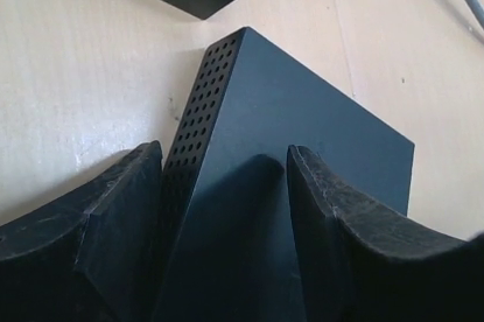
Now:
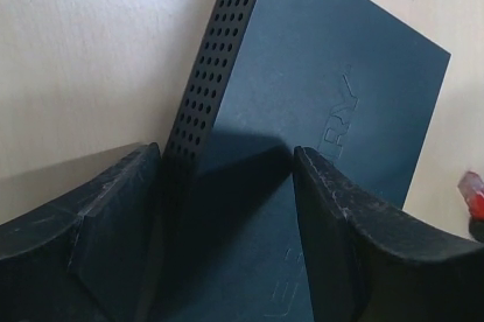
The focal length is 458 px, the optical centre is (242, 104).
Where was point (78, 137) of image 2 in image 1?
hidden
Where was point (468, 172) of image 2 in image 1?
out of view
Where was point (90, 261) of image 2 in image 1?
on the gripper
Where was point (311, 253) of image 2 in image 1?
on the gripper
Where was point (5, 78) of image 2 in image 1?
hidden
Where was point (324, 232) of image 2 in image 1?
on the gripper
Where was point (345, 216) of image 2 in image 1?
on the gripper
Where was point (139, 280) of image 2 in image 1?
on the gripper
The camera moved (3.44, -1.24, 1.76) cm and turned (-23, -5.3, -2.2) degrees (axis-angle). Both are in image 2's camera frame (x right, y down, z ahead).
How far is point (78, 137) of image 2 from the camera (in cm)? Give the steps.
In image 1: hidden, so can't triangulate
Depth ≈ 13.6 cm
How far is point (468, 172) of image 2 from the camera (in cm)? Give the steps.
In image 1: out of view, so can't triangulate
Depth ≈ 24.8 cm
